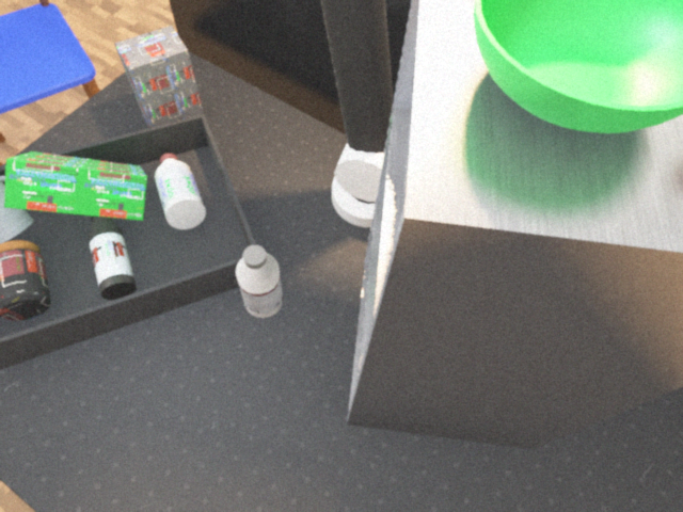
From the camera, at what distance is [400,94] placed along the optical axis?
514 mm

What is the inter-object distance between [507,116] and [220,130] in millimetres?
756

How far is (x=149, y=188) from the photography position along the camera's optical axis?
886 millimetres

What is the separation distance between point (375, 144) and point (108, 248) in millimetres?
427

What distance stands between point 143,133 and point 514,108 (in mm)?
714

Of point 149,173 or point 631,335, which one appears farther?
point 149,173

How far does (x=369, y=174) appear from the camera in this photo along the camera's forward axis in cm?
76.0

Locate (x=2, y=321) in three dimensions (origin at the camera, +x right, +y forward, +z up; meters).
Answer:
(-0.501, 0.756, -0.097)

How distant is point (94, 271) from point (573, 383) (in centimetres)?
69.6

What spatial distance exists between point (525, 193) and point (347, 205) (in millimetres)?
589

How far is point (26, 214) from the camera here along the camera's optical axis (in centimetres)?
77.1

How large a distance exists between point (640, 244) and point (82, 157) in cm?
84.0

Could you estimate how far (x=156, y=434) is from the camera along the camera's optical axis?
27.25 inches

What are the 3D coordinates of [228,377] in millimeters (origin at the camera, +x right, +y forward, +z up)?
(-162, 735, -174)

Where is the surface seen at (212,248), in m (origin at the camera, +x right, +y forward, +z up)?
(-0.210, 0.834, 0.013)

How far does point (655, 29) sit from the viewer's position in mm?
307

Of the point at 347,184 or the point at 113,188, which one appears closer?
the point at 113,188

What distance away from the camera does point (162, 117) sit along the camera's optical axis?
0.908 metres

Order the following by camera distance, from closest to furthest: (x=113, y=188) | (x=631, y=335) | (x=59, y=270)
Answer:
(x=631, y=335), (x=113, y=188), (x=59, y=270)

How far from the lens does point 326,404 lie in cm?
72.2

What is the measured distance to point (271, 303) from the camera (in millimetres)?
748

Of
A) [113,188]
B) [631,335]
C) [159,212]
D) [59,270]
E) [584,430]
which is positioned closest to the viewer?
[631,335]
